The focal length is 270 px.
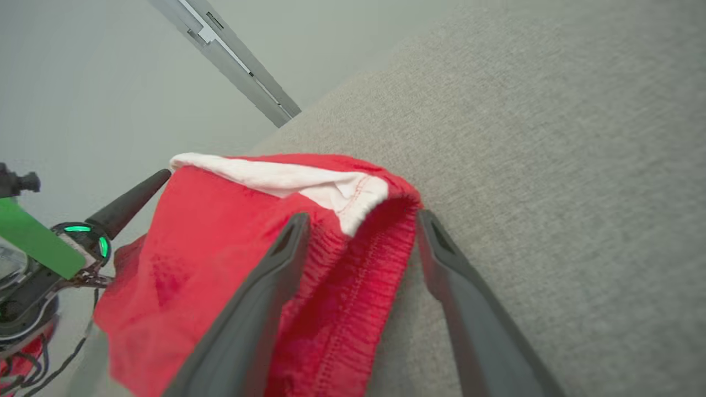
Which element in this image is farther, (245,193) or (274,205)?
(245,193)

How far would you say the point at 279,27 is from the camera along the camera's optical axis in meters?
0.524

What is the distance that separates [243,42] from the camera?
0.533 metres

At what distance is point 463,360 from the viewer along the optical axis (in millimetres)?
64

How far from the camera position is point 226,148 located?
0.674m

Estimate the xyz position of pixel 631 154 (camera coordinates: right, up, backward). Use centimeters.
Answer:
(10.2, 1.6, -9.5)

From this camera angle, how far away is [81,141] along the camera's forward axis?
2.007ft

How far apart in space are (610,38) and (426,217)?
139 mm

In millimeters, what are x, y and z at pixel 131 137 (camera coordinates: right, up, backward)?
(-518, 141, -624)

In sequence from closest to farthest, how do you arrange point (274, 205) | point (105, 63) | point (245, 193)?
point (274, 205) < point (245, 193) < point (105, 63)

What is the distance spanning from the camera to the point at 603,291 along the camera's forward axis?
3.12 inches

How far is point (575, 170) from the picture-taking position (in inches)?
4.06

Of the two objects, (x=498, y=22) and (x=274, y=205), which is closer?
(x=274, y=205)

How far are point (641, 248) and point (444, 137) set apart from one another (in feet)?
0.310

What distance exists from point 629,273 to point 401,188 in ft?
0.246

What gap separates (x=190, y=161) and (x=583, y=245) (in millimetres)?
279

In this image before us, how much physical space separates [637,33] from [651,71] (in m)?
0.031

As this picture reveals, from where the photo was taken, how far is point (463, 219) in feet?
0.384

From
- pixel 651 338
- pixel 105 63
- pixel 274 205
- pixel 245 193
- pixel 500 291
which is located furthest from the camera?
pixel 105 63

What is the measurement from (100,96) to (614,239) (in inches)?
31.75

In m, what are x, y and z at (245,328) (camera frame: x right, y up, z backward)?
(-0.025, -0.031, -0.063)

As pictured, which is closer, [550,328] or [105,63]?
[550,328]

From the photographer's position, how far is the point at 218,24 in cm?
50.6
